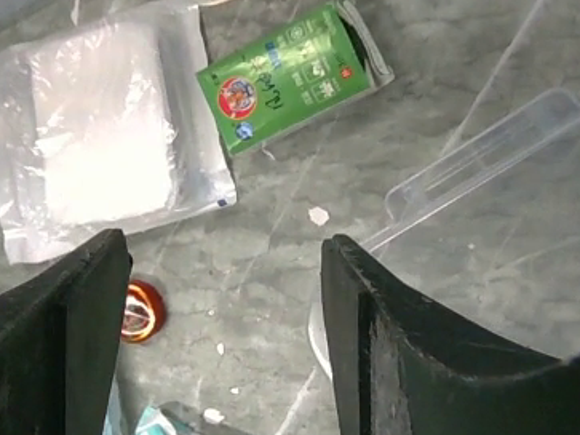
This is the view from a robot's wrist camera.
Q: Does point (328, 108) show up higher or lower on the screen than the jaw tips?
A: In the photo, point (328, 108) appears higher than the jaw tips.
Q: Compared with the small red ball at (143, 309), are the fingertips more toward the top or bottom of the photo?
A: The fingertips are closer to the top edge than the small red ball at (143, 309).
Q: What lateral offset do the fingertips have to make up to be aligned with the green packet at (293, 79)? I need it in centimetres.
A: It's 1.8 centimetres right.
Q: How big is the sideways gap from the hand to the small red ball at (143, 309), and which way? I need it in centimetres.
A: That's 4.0 centimetres left.
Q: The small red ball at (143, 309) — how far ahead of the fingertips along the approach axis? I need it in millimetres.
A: Close to 38 millimetres.
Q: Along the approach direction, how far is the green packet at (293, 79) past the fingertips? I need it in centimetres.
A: Close to 8.0 centimetres.
